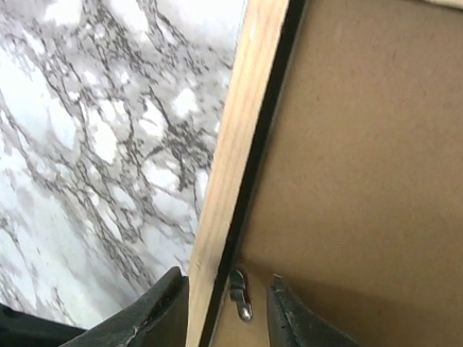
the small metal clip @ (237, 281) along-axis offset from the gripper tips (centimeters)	1.0
